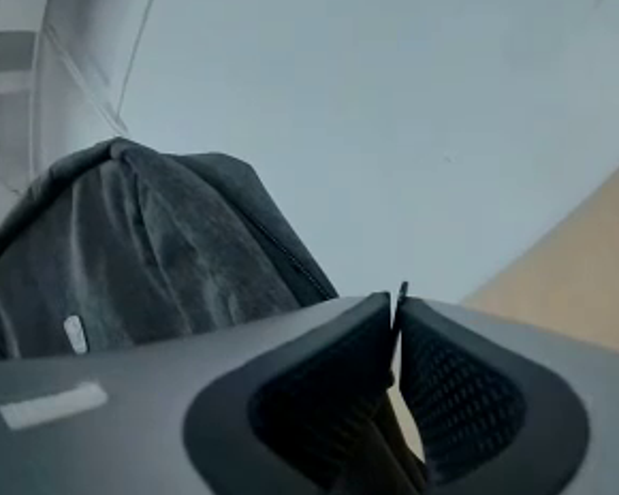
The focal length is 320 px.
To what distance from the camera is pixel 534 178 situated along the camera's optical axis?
0.516 m

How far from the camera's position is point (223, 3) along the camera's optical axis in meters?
0.714

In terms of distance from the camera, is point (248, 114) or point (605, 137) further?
point (248, 114)

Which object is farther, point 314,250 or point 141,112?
point 141,112

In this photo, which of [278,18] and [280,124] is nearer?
[278,18]

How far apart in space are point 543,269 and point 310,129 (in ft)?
1.941

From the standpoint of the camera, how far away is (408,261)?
2.534 ft

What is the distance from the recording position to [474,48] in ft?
1.484

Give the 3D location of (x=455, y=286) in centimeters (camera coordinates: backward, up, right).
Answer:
(-73.9, -10.9, 33.9)

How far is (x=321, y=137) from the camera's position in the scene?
0.738 metres

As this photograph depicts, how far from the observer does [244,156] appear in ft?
2.984

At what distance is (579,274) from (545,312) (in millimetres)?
86

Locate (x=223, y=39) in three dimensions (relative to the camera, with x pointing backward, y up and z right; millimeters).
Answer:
(-767, 538, -265)

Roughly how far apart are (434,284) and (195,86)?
879 millimetres

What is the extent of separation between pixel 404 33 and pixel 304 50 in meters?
0.249

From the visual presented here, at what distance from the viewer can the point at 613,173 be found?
41.9cm

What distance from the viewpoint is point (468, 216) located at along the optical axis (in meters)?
0.632
